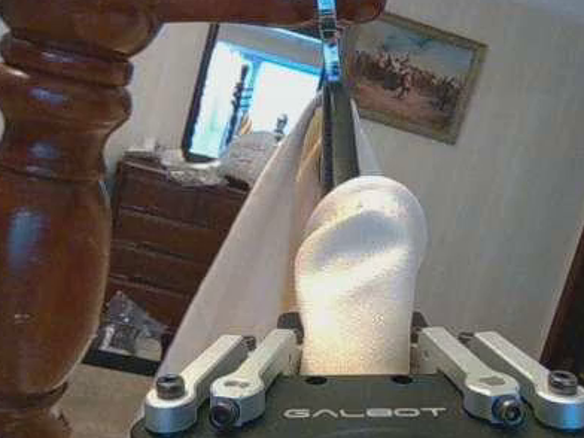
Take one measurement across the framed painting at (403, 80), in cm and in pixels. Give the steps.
True size ≈ 59.8 cm
Opposite edges: (390, 124), (422, 25)
Apparent size = √((422 − 390)² + (124 − 25)²) = 104 px
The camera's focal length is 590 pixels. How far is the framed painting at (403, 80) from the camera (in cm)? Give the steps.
Distance = focal length × true size / apparent size = 590 × 59.8 / 104 = 339.2 cm
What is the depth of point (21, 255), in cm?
29.0
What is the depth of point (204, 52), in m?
3.214
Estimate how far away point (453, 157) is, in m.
3.538
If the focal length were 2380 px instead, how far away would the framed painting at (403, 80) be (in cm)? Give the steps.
Distance = focal length × true size / apparent size = 2380 × 59.8 / 104 = 1368.5 cm
